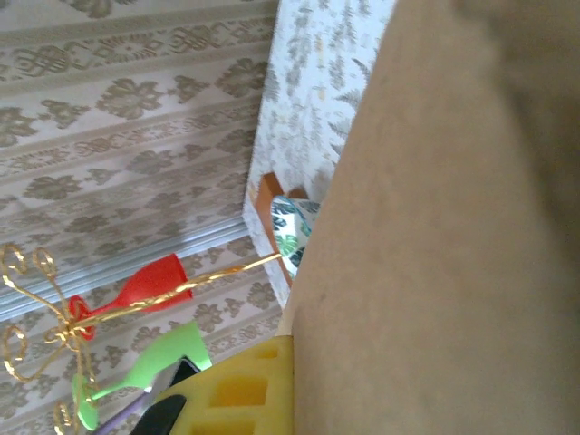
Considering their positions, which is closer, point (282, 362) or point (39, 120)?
point (282, 362)

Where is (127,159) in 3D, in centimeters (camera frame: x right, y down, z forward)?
(-23.3, -8.2, 49.6)

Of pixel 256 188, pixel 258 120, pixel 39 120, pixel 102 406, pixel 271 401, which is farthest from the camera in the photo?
pixel 102 406

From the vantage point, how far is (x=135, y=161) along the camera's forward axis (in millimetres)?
511

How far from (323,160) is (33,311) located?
29.73 inches

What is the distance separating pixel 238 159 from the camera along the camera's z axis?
2.066ft

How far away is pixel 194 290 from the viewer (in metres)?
0.835

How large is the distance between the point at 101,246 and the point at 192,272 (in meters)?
0.213

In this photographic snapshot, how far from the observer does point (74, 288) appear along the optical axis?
30.30 inches

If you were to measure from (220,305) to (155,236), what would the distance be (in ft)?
0.724

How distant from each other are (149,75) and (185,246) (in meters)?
0.530

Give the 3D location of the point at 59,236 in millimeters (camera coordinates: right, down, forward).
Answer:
(-408, 35, 612)

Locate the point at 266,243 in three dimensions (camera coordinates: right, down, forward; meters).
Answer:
(-0.052, 0.053, 0.715)

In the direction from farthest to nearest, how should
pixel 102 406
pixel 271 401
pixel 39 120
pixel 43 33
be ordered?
pixel 102 406 > pixel 39 120 > pixel 43 33 > pixel 271 401

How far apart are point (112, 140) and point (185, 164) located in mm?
138

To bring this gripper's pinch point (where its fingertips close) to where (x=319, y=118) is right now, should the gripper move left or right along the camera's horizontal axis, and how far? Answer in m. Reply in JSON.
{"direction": "right", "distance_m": 0.025}

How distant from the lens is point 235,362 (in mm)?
74

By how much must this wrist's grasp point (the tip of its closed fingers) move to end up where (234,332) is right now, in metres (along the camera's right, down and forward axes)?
(-0.136, 0.231, 0.725)

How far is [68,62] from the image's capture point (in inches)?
12.85

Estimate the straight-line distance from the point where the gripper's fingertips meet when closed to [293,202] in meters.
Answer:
0.249

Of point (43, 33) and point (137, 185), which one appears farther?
point (137, 185)

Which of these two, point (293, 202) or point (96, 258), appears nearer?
point (293, 202)

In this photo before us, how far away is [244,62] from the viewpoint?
41.6cm

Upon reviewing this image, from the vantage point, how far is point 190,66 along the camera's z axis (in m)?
0.390

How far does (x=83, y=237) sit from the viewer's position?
654 millimetres

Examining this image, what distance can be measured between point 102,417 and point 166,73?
693 millimetres

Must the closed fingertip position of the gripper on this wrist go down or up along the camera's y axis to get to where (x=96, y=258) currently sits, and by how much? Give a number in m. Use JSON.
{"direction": "down", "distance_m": 0.054}
